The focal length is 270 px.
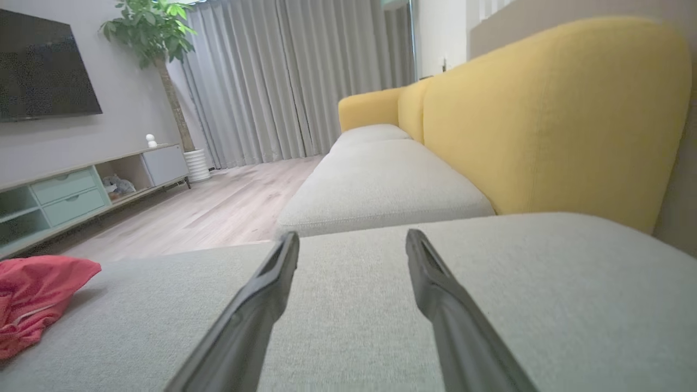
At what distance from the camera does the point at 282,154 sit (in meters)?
3.726

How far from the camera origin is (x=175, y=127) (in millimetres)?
3199

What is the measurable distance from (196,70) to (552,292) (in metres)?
4.292

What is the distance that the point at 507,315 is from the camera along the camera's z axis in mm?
249

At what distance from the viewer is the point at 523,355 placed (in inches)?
8.34

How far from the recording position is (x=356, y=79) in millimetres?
3330

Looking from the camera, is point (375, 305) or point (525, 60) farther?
point (525, 60)

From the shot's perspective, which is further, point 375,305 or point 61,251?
point 61,251

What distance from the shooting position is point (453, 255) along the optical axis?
13.83 inches

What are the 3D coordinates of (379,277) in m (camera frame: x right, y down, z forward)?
(0.037, 0.072, 0.324)

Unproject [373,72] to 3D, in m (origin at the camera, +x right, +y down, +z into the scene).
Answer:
(0.306, -1.791, 3.286)

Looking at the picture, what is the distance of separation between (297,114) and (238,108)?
0.791 metres

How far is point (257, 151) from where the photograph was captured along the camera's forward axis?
3728mm

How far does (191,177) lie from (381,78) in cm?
257.0

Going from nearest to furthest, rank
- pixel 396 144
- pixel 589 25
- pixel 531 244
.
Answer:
pixel 531 244
pixel 589 25
pixel 396 144

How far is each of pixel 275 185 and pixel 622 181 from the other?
89.90 inches

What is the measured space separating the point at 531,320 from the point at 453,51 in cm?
201.4

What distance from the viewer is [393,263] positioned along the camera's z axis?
1.153 ft

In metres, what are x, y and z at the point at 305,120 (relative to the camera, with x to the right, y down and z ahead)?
(-0.579, -1.291, 3.548)

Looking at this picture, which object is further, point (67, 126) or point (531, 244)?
point (67, 126)

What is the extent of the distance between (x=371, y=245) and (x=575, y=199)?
0.446 meters

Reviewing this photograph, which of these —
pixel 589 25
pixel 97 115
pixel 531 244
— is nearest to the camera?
pixel 531 244

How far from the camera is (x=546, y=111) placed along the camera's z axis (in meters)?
0.489
